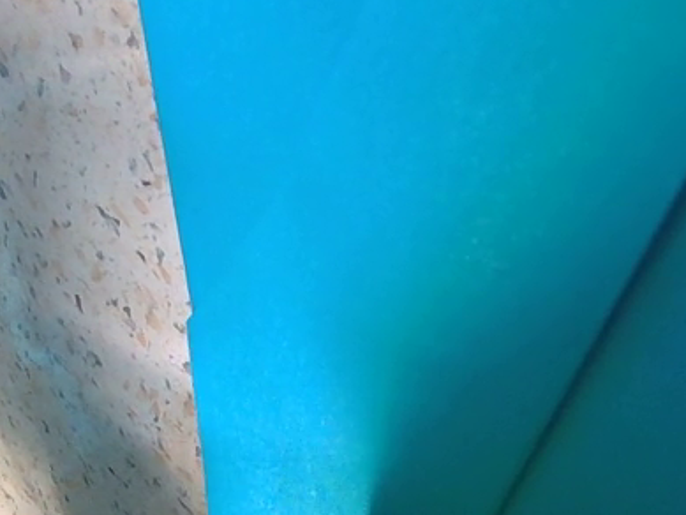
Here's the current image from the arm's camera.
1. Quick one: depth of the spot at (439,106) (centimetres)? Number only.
6.7
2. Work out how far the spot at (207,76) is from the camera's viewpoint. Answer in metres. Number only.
0.087
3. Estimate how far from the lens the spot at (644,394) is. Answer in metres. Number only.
0.061
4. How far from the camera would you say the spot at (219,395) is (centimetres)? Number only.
10.7
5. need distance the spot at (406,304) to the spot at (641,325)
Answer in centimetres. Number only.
2.6
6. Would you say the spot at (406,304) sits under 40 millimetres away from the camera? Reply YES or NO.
NO
